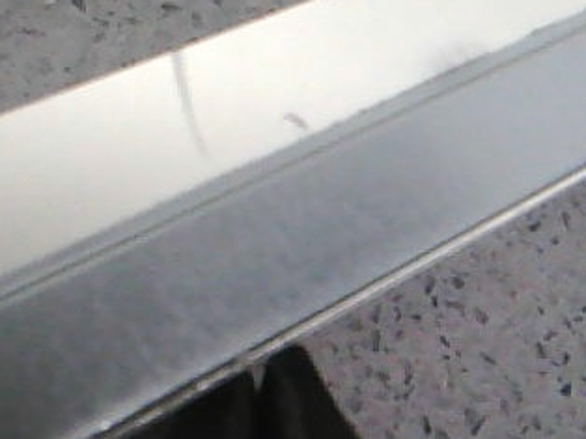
(1) Of the spot at <454, 36> and the spot at <534, 266>, which has the smaller depth?
Solution: spot at <454, 36>
(2) Can you tell me whether the spot at <460, 51> or the spot at <112, 4> is closer to the camera?
Solution: spot at <460, 51>
(3) How far is the spot at <112, 4> away from the spot at <116, 363>? Measure in centimetres. Leave out the unit.
Solution: 8.7
